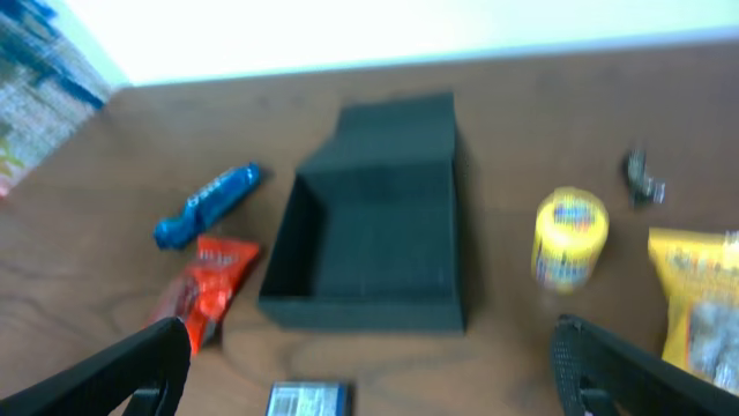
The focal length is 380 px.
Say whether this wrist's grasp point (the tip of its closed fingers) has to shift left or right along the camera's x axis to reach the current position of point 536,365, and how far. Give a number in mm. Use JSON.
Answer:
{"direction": "right", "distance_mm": 156}

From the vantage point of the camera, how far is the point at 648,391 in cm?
6.2

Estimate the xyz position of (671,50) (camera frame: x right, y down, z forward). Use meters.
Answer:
(0.455, -0.232, 0.553)

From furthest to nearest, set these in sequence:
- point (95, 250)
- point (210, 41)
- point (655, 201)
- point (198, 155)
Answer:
1. point (210, 41)
2. point (198, 155)
3. point (95, 250)
4. point (655, 201)

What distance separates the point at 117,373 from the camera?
0.070m

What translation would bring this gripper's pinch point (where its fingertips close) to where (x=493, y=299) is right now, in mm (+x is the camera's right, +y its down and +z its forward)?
(133, 62, 293)

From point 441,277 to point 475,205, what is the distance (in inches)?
4.35

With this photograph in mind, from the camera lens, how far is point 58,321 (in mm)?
529

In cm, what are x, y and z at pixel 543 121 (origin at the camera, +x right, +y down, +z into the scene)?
(25.2, -11.9, 53.0)

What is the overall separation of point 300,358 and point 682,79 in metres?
0.619

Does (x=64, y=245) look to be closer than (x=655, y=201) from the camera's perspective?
No

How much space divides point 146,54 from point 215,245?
2.214ft

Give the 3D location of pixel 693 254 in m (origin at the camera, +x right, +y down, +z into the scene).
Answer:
(0.301, 0.045, 0.341)

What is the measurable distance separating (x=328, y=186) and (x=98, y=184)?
21.31 inches

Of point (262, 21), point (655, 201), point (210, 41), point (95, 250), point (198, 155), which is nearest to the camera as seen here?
point (655, 201)

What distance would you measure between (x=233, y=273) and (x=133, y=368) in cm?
41.1

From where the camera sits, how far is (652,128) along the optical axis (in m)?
0.472

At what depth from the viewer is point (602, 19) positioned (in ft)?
1.915

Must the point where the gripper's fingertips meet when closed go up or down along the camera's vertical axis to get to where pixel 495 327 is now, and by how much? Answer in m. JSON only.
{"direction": "down", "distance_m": 0.086}

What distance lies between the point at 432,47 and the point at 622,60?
1.006 ft

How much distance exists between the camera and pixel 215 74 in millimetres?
899

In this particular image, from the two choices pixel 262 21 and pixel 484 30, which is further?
pixel 262 21

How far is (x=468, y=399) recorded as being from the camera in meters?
0.337

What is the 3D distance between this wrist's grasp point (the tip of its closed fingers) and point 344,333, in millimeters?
330

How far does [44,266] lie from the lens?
617mm

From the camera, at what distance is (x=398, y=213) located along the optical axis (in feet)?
1.603

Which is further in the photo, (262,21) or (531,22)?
(262,21)
